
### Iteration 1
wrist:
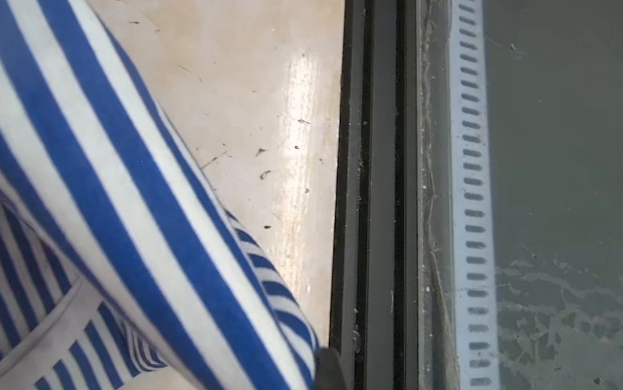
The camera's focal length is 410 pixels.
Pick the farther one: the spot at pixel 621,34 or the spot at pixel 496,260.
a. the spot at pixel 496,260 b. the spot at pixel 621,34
b
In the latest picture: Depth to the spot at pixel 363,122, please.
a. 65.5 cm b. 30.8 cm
b
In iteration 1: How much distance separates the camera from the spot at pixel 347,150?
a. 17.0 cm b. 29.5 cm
b

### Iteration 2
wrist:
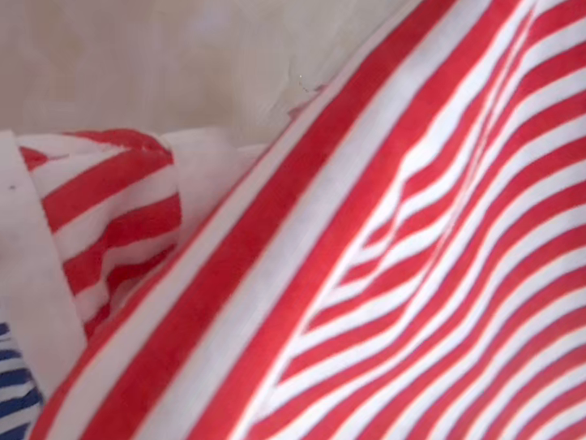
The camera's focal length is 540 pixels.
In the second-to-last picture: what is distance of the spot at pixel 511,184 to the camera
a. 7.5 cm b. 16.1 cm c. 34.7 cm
c
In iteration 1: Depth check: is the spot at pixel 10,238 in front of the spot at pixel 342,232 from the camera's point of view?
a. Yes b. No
a
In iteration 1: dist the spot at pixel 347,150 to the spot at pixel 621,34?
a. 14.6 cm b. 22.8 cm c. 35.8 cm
c
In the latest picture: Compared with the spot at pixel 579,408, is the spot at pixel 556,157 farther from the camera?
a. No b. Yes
a
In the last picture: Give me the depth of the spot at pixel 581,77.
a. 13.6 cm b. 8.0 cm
a
